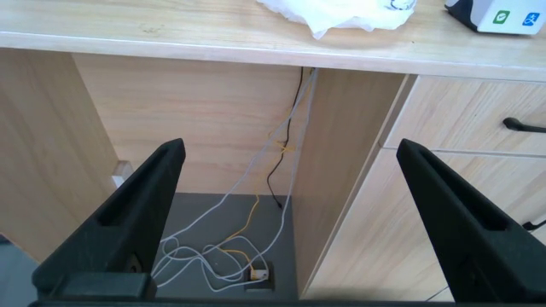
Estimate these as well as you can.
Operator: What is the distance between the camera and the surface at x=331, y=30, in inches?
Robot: ~13.7 inches
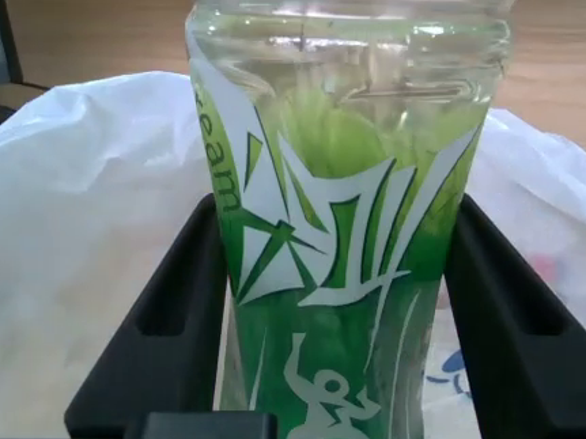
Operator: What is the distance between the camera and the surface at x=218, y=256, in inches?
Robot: ~4.2 inches
